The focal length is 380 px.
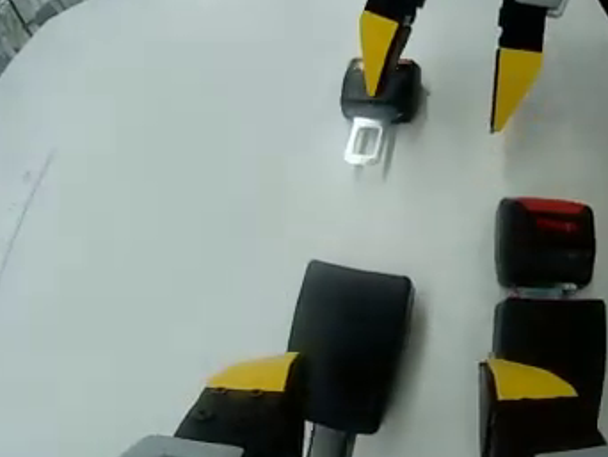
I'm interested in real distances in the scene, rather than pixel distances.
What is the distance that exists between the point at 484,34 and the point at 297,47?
0.16 metres

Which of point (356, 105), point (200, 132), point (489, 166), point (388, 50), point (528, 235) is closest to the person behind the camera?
point (528, 235)

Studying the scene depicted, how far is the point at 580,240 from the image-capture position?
0.452 ft

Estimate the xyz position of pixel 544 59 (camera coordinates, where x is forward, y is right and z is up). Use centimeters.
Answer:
(22.8, 18.4, 13.1)

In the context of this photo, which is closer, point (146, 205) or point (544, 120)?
point (544, 120)

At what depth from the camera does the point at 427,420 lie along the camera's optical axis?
154 millimetres

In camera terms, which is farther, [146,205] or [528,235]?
[146,205]

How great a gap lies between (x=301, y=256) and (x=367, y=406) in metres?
0.09

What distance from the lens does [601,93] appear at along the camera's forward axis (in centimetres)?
20.0

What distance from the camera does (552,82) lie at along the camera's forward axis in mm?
217

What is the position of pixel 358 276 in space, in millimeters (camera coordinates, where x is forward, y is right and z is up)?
(165, 24, -21)

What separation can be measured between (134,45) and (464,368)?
0.48 metres

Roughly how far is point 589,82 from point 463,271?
186mm

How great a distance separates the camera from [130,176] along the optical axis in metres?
0.28

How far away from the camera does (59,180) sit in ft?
1.03

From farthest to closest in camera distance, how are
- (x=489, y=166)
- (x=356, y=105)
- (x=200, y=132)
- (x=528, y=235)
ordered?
(x=200, y=132) > (x=356, y=105) > (x=489, y=166) > (x=528, y=235)

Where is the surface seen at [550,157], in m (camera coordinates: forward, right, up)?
(0.193, 0.150, 0.041)

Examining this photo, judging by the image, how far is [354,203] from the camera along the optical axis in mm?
217

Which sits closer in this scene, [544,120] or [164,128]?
[544,120]

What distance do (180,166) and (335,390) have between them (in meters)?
0.19

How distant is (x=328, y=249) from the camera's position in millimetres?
208

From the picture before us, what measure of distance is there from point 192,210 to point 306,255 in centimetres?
8.9

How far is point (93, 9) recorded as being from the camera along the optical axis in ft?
1.88
